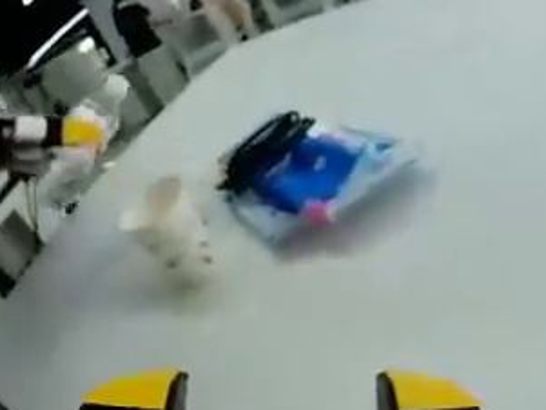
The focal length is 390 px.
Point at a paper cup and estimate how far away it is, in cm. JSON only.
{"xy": [167, 224], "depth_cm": 28.8}
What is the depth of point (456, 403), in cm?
8.0
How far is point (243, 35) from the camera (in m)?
2.94
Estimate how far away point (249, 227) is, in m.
0.37
